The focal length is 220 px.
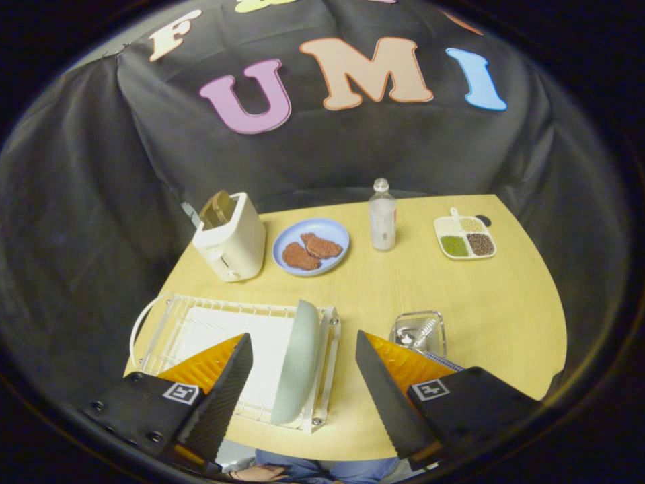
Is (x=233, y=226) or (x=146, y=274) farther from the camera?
(x=146, y=274)

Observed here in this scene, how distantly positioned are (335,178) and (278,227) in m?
0.319

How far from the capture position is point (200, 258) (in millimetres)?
671

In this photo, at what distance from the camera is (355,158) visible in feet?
2.447

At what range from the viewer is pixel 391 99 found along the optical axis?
1.765 ft

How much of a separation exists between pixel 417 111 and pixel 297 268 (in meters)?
0.686

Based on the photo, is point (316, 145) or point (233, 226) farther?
point (316, 145)

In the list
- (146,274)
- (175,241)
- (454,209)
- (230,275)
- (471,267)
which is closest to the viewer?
(471,267)

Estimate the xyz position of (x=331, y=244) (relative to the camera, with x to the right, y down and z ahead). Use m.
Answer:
(0.023, 0.006, 0.585)

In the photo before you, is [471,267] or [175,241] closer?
[471,267]

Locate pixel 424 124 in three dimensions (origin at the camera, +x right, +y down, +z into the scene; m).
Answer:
(0.349, -0.456, 0.580)

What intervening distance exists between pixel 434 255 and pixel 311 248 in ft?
1.060

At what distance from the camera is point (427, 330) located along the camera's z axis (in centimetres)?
31.4

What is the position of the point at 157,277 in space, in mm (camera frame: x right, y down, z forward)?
(-694, 163, 730)

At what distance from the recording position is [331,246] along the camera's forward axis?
57.8cm

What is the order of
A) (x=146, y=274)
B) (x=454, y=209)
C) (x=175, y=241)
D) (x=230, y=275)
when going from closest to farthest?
(x=230, y=275), (x=454, y=209), (x=146, y=274), (x=175, y=241)

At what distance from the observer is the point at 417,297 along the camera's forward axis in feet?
1.368

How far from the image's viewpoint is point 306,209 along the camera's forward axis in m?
0.817

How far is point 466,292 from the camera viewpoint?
39.6 centimetres

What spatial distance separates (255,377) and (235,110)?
0.895 m

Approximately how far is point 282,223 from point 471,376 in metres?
0.735

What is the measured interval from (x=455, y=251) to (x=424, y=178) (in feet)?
1.327

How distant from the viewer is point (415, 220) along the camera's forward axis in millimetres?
626
